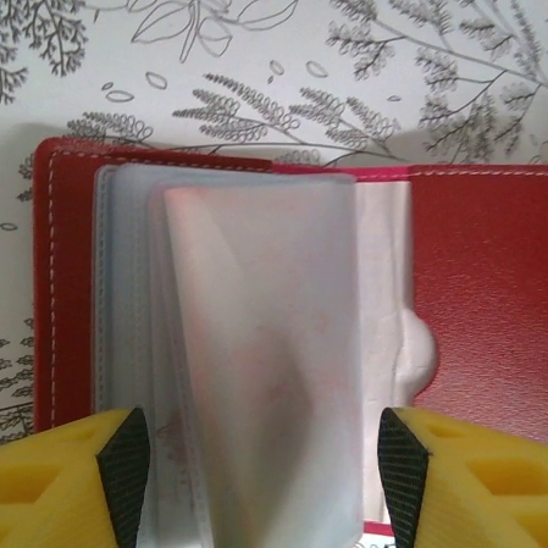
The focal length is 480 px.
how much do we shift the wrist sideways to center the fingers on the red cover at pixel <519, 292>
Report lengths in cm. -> 7.0 cm right.
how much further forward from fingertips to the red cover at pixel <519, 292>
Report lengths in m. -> Approximately 0.042 m.
